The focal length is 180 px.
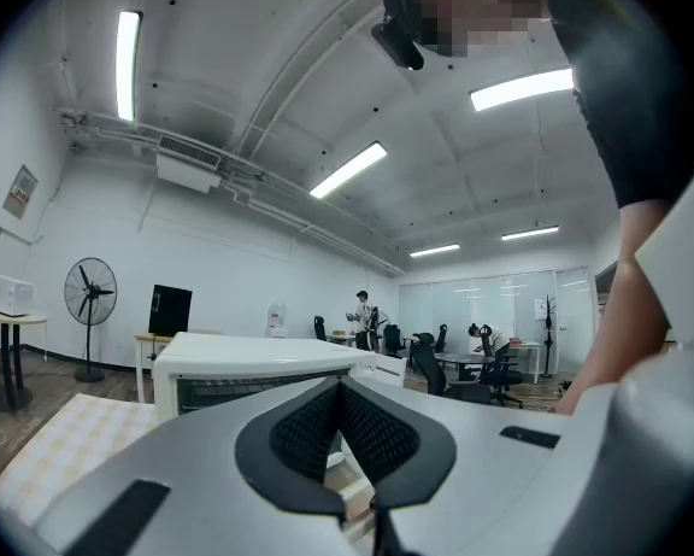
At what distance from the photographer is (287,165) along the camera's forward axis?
110.17 inches

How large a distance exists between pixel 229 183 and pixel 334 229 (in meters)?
2.295

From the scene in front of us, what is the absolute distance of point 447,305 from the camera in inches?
180.16

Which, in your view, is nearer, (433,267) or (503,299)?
(503,299)

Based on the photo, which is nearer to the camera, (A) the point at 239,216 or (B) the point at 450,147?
(B) the point at 450,147

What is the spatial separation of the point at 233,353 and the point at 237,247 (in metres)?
3.098

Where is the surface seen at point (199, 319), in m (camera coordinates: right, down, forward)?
(-2.229, 0.609, 2.225)

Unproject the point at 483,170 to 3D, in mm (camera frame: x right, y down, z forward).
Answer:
(2427, -1903, 2572)

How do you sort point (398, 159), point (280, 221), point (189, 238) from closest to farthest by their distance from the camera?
point (189, 238)
point (398, 159)
point (280, 221)

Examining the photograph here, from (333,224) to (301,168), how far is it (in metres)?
1.416

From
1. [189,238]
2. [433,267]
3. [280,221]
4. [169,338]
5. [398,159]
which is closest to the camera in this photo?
[169,338]

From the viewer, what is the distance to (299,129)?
2137mm

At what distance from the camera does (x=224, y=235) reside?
2641 millimetres

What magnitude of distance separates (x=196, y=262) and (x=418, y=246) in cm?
549.0

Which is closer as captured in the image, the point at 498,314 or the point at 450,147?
the point at 450,147

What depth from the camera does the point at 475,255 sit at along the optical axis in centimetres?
440.5

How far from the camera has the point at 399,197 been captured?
362.0cm

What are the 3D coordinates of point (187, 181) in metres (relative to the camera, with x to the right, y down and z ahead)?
(-2.321, -1.464, 1.954)

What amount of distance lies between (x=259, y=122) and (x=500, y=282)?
5759 mm

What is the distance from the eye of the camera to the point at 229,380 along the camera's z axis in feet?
0.704

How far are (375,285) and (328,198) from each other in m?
2.657

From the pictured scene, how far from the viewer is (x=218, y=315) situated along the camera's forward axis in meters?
2.441

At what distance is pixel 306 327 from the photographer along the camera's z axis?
349.8 centimetres
